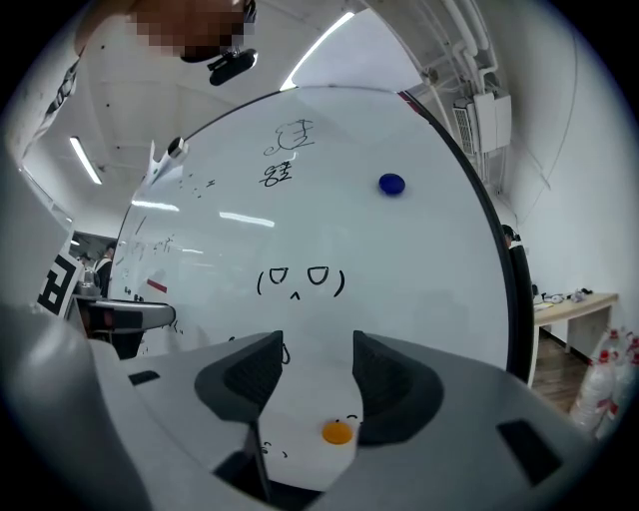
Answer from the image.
1. Which sits closer to the camera, the point at x=446, y=233 or the point at x=231, y=237, in this frame?
The point at x=446, y=233 is closer.
2. What's the range from the camera to the point at x=456, y=278?
It's 11.5 cm away.
3. closer one? the point at x=402, y=245 / the point at x=293, y=247
The point at x=402, y=245 is closest.
4. In three-dimensional space, how far apart are the point at x=293, y=247 and the point at x=446, y=233?
That's roughly 16.5 cm.
5. If I'm looking through this camera, how far away is the point at x=419, y=203?
That's 14.3 cm.
6. how far between the point at x=231, y=237 and the point at x=419, y=203
My estimate is 23.3 cm.
7. What's the spatial distance between the point at x=402, y=245 and the point at x=456, y=278?
My estimate is 6.5 cm.
8. How far away from the viewer does the point at x=450, y=235 sit?
About 12.7 cm from the camera.
